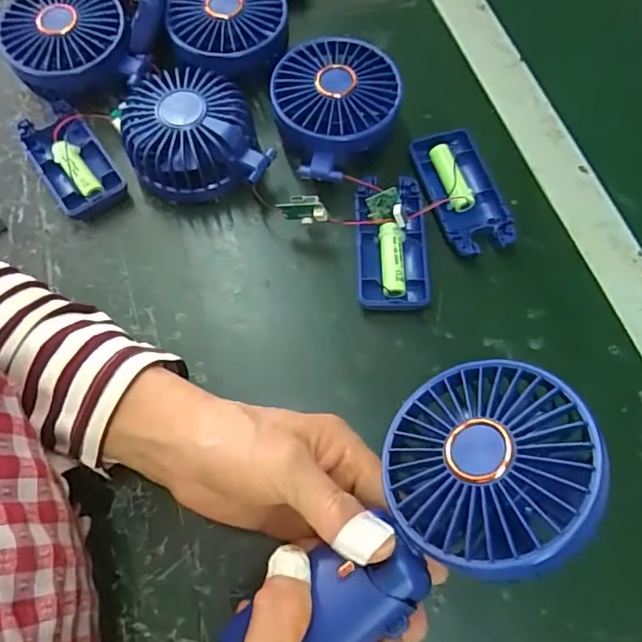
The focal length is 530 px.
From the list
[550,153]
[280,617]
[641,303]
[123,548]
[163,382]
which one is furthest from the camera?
[550,153]

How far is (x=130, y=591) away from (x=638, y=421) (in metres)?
0.307

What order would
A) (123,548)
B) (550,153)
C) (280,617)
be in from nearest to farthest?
(280,617)
(123,548)
(550,153)

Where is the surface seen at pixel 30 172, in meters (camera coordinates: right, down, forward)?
(-0.208, -0.106, 0.378)

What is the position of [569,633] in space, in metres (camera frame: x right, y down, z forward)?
(0.131, 0.165, 0.278)

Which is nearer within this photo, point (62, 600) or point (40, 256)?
point (62, 600)

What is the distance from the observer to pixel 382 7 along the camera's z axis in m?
0.433

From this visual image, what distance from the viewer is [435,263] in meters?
0.352

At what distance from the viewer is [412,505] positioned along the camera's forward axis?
0.714ft

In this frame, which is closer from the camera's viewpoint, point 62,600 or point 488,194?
point 62,600

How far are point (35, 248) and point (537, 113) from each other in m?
0.375

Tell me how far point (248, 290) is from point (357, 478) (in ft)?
0.504

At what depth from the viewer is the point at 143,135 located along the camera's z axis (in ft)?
1.131

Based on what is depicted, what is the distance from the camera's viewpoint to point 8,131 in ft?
1.288

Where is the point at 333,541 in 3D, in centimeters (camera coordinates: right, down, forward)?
(0.5, 8.9, 21.3)

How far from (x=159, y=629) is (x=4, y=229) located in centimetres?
27.4

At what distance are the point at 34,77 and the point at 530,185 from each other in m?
0.356

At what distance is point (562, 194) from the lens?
1.229 ft

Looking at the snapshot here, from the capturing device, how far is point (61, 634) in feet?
0.666

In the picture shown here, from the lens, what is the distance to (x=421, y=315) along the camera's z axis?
1.124 feet

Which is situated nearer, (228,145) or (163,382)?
(163,382)

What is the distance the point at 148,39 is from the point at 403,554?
0.375 meters

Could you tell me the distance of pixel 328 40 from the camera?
37.0 cm
